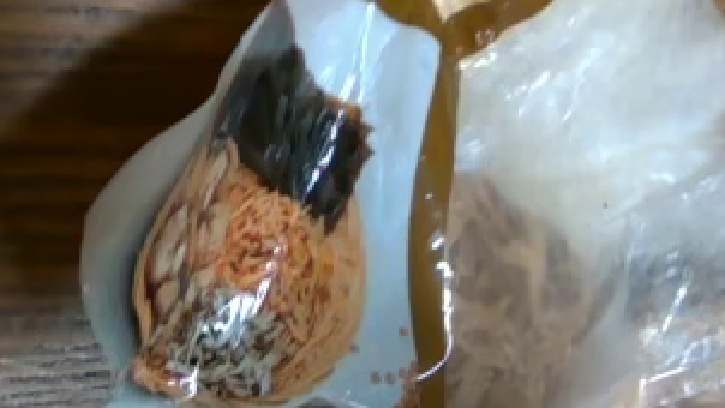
distance camera the spot at column 214, row 397
Use a full sentence.
From the viewpoint of this photo, the spot at column 214, row 397 is 8.0 cm away.
What's the camera depth reading for the spot at column 210, row 44? Use a full sentence.
The spot at column 210, row 44 sits 10.1 cm from the camera.
When you look at this photo, can you tell me which of the two, the spot at column 618, row 162 or the spot at column 183, row 49, is positioned farther away from the camera that took it? Use a full sentence.
Of the spot at column 618, row 162 and the spot at column 183, row 49, the more remote from the camera is the spot at column 618, row 162.
depth from camera for the spot at column 34, row 282
Use a full sentence.
The photo places the spot at column 34, row 282 at a depth of 9.8 cm.
